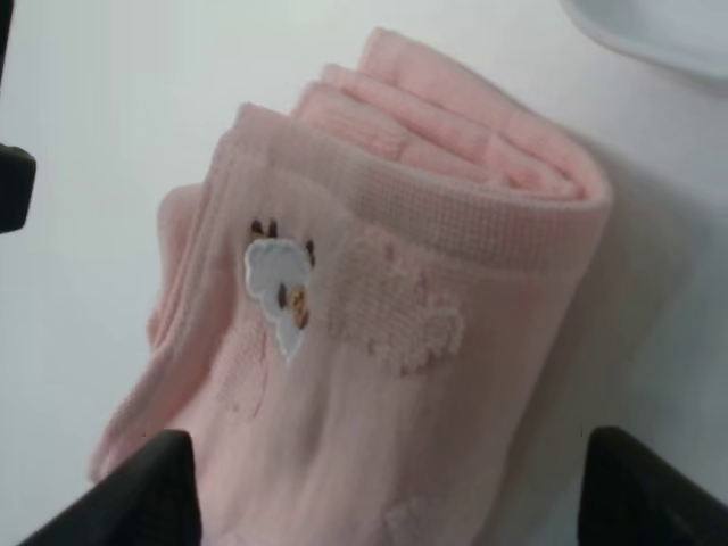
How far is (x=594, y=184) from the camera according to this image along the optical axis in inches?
5.50

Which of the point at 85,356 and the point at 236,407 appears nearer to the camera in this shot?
the point at 236,407

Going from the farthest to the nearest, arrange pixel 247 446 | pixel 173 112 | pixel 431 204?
pixel 173 112 > pixel 247 446 > pixel 431 204

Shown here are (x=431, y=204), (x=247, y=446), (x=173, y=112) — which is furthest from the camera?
(x=173, y=112)

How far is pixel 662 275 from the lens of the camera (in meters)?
0.142

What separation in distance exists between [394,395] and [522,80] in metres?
0.079

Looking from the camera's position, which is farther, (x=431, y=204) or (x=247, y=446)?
(x=247, y=446)

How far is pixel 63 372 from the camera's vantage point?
1.175 feet

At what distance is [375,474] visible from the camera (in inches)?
5.90

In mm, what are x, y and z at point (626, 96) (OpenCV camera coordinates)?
(54, -37, 146)

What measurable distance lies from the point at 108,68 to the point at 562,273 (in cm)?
24.8

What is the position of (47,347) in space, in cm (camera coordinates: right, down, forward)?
(-17.0, 3.9, 37.2)

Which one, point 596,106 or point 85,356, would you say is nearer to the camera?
point 596,106

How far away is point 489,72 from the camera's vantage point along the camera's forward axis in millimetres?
169

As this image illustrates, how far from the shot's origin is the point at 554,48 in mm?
156

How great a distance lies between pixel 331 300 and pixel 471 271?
36 millimetres

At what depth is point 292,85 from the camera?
8.68 inches

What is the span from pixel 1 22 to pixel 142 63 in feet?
0.520

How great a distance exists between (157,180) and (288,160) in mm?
130

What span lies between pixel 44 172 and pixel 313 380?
0.878 ft

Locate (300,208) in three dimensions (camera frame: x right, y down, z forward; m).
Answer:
(-0.016, -0.016, 0.168)

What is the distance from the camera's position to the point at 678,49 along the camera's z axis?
0.138 m

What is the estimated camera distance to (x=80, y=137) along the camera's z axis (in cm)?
33.4
